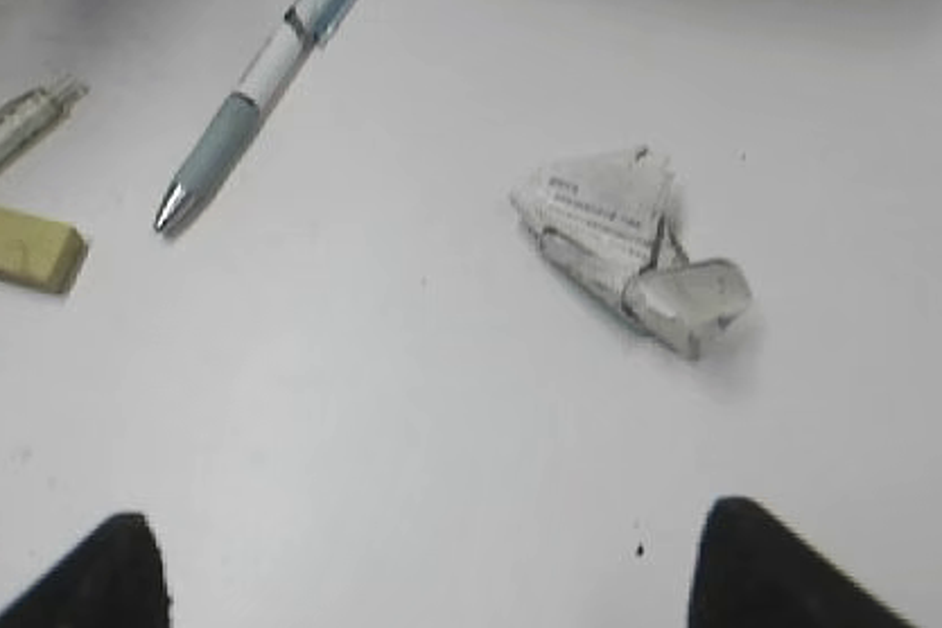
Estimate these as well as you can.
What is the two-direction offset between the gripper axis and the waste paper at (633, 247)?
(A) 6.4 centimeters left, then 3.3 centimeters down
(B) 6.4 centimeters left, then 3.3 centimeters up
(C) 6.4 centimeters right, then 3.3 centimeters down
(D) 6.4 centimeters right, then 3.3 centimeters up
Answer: (C) 6.4 centimeters right, then 3.3 centimeters down
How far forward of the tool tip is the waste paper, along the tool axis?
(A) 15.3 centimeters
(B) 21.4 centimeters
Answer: (B) 21.4 centimeters
